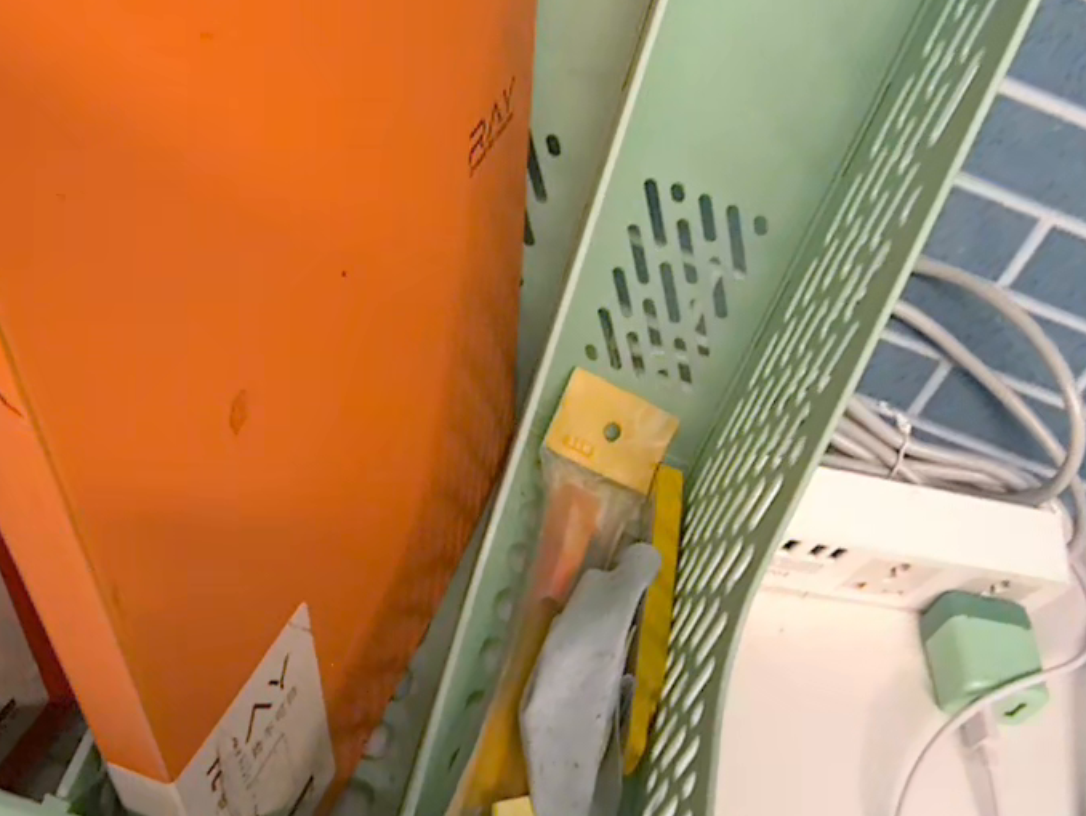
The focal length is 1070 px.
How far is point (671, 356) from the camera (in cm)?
44.6
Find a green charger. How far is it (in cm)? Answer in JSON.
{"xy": [976, 634], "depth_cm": 45.7}
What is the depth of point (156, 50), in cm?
18.4
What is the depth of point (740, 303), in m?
0.42
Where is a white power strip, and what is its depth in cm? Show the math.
Position in the image: (880, 541)
Endpoints: (911, 610), (931, 490)
Size in pixels = sqrt((931 - 911)^2 + (610 - 490)^2) = 122 px
Actual size ≈ 5.4 cm
Depth = focal length * actual size / size in pixels = 1070 * 5.4 / 122 = 47.4 cm
